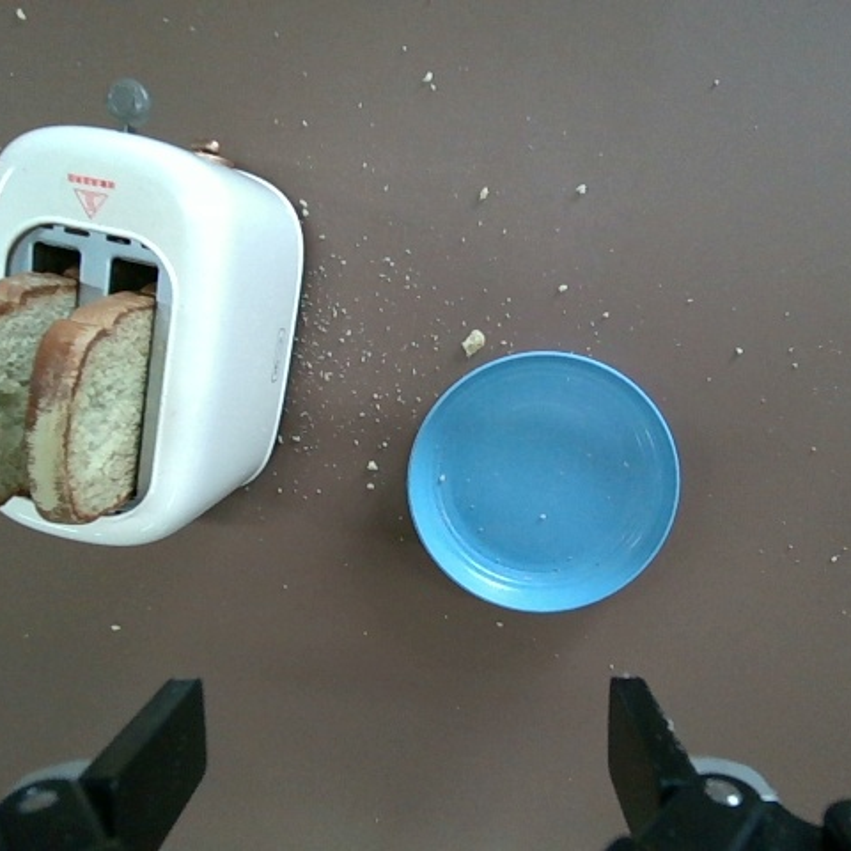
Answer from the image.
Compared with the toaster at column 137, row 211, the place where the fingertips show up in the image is lower.
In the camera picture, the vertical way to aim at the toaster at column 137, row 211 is up.
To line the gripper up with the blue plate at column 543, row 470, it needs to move 7.8 cm to the right.
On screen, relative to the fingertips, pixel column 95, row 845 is lower.
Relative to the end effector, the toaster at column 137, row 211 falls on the left.
